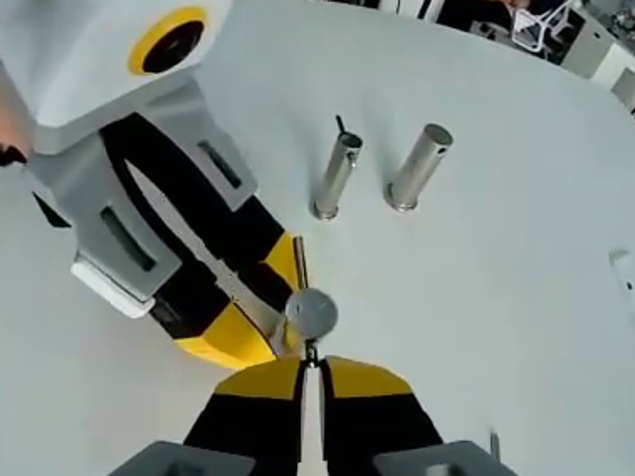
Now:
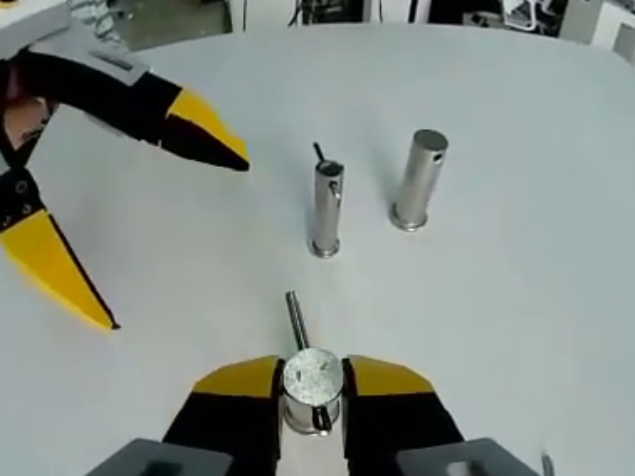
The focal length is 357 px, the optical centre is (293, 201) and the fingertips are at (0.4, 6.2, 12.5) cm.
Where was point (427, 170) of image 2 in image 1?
[430, 160]
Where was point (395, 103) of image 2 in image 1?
[406, 93]
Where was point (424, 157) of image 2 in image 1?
[430, 148]
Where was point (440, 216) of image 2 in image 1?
[429, 204]
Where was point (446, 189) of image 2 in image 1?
[439, 181]
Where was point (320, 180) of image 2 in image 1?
[338, 149]
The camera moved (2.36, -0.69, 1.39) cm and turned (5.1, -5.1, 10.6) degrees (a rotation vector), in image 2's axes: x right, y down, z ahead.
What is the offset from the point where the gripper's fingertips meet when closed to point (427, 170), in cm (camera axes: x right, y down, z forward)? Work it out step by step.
Match in image 1: (430, 160)
Lens distortion: small
Corrected for the turn = (430, 160) rotated by (-5.1, 5.1, -10.6) degrees = (459, 163)
Disparity in x = 459 - 427 = 32 px
Pixels from centre = 459 - 293 = 166 px
Depth = (focal length * move right - pixels from centre * move ahead) / disparity = (357 * 2.36 - 166 * 1.39) / 32 = (842.52 - 230.74) / 32 = 611.78 / 32 = 19.1 cm
Right of the camera ~ 7.6 cm
Down from the camera ~ -1.8 cm
From the fingertips = (right, down, depth) - fingertips = (7.6, -1.8, 19.1) - (0.4, 6.2, 12.5) = (7.2, -8.0, 6.6) cm
Between the fingers? no
